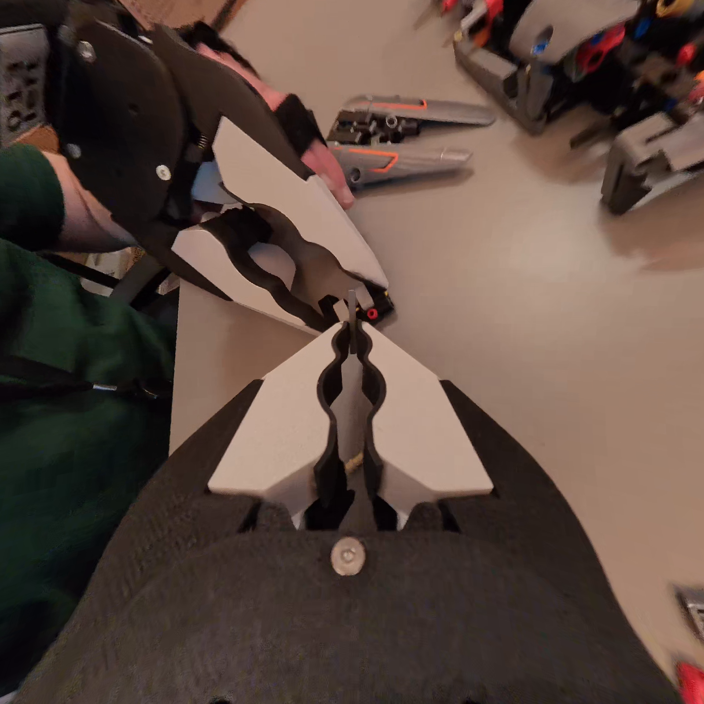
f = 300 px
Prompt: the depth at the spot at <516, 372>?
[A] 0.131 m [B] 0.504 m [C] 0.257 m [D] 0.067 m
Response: A

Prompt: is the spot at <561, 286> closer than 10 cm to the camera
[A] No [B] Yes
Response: A

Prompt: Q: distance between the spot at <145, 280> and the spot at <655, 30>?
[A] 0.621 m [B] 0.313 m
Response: A

